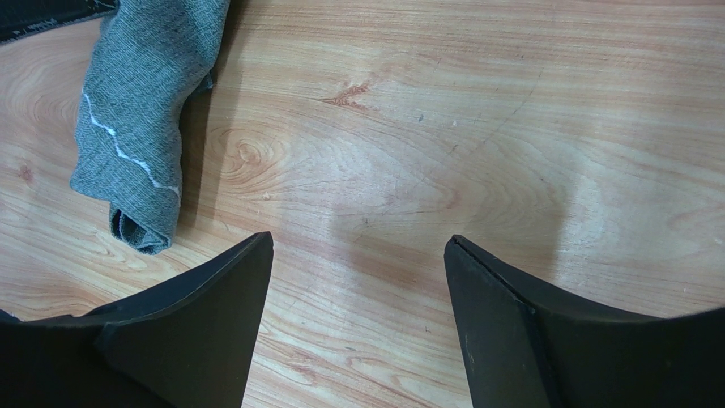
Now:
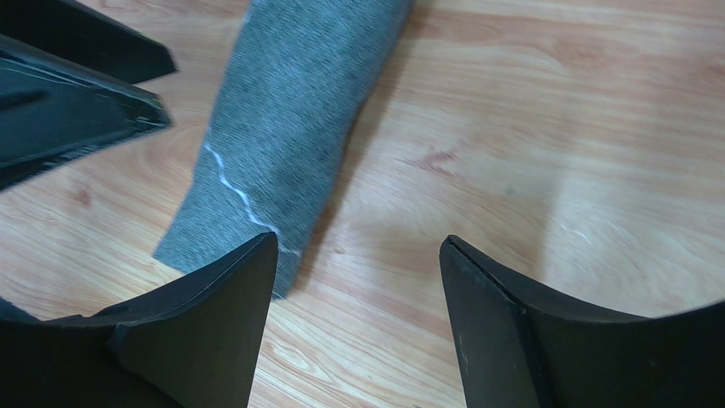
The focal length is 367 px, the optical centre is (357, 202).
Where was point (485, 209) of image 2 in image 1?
[399, 139]
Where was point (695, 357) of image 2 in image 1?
on the gripper
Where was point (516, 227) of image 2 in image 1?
[429, 153]
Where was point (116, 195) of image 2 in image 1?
[57, 168]
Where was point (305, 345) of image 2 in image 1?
hidden
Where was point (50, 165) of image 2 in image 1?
moved
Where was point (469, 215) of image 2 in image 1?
[384, 146]
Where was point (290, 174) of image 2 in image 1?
moved
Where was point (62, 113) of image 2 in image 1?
out of view
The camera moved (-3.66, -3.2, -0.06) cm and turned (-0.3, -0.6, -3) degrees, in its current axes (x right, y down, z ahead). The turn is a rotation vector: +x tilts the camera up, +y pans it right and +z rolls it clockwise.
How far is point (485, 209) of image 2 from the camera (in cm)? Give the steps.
In image 1: (399, 139)
Lens distortion: small
With the camera's turn undone = (399, 139) rotated by (0.3, 0.6, 3) degrees = (406, 139)
Disparity in x = 406 − 485 = -79 px
Pixels from centre = 406 − 357 = 49 px
Depth = (focal length × move right − pixels from centre × move ahead) ÷ disparity = (367 × (-3.66) − 49 × (-0.06)) ÷ (-79) = (-1343.22 − (-2.94)) ÷ (-79) = -1340.28 ÷ (-79) = 17.0 cm
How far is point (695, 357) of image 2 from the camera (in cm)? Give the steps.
In image 1: it moves with the camera, so can't triangulate
Estimated depth ≈ 4.0 cm
